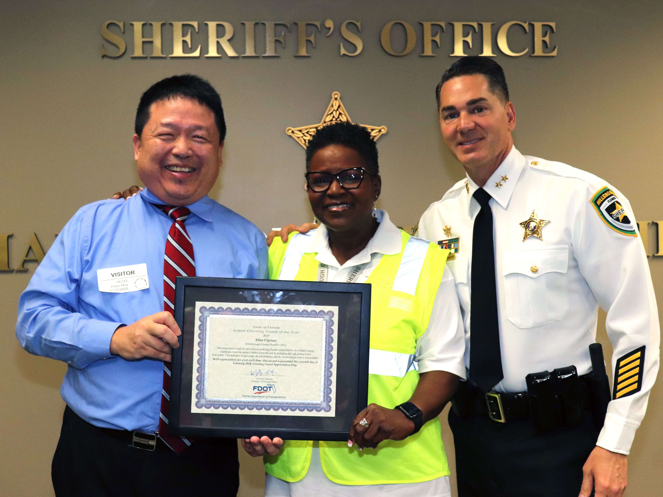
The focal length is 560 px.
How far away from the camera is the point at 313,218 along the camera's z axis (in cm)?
356

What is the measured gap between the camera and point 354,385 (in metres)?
1.52

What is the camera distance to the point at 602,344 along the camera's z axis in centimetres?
367

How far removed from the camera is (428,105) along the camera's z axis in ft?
11.8

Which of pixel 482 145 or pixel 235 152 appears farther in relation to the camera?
pixel 235 152

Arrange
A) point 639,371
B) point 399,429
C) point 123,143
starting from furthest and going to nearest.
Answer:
1. point 123,143
2. point 639,371
3. point 399,429

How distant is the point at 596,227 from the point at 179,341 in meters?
1.37

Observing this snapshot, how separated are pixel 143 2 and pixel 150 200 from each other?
2.19 m

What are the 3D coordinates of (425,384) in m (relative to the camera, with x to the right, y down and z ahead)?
(0.28, 0.40, 1.65)

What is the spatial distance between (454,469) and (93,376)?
8.77 ft

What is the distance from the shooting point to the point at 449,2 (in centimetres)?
358

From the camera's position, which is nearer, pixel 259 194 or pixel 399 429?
pixel 399 429

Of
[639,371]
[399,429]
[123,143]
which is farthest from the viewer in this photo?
[123,143]

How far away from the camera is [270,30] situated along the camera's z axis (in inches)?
139

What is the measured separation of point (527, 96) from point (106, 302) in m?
2.96

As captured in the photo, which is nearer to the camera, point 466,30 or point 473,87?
point 473,87

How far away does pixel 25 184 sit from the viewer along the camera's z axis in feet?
11.6

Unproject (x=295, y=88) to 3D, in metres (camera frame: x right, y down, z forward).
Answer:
(-0.23, -1.02, 3.58)

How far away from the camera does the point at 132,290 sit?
1726mm

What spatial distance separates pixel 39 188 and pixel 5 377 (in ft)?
3.95

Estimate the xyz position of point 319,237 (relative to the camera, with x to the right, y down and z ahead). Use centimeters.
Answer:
(-4, -4, 192)

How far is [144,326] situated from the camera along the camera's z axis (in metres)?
1.53

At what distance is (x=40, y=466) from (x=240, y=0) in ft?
10.5
